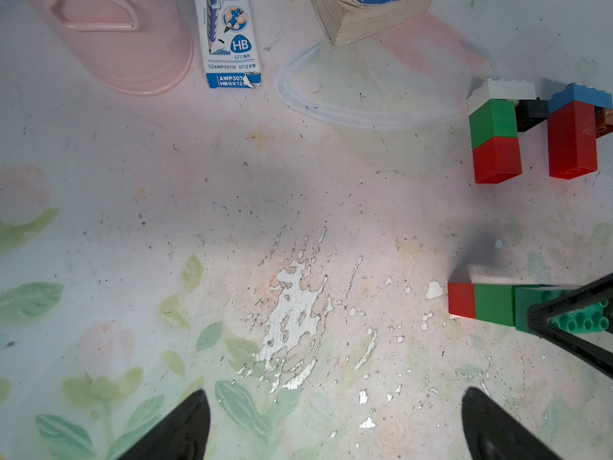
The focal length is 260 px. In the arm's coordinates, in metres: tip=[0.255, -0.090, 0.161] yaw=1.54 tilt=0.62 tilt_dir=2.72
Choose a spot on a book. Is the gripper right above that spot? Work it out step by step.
Book: pixel (349, 20)
Going straight down, the gripper lands at: (293, 320)
Gap right in the image: about 0.048 m
Gap up in the image: about 0.265 m
Image right, in the arm's axes = (cos(yaw), sin(yaw)) = (cos(1.54), sin(1.54)) = (0.031, 1.000)
Image up, in the arm's axes = (-sin(yaw), cos(yaw)) = (-1.000, 0.031)
Move = gap right * image right + gap up * image up = 0.048 * (0.031, 1.000) + 0.265 * (-1.000, 0.031) = (-0.264, 0.056) m
Target = tip + move = (0.255, -0.090) + (-0.264, 0.056) = (-0.009, -0.034) m
Distance to move = sqrt((-0.264)^2 + 0.056^2) = 0.270 m
Lined up (within 0.02 m)? 0.270 >= 0.02, so no
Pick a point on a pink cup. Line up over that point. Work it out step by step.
Pink cup: pixel (130, 42)
Going straight down, the gripper lands at: (293, 320)
Gap right in the image: about -0.119 m
Gap up in the image: about 0.192 m
Image right, in the arm's axes = (cos(yaw), sin(yaw)) = (cos(1.54), sin(1.54)) = (0.031, 1.000)
Image up, in the arm's axes = (-sin(yaw), cos(yaw)) = (-1.000, 0.031)
Move = gap right * image right + gap up * image up = -0.119 * (0.031, 1.000) + 0.192 * (-1.000, 0.031) = (-0.196, -0.113) m
Target = tip + move = (0.255, -0.090) + (-0.196, -0.113) = (0.059, -0.203) m
Distance to move = sqrt((-0.196)^2 + (-0.113)^2) = 0.226 m
Lined up to begin with (within 0.02 m)? 0.226 >= 0.02, so no
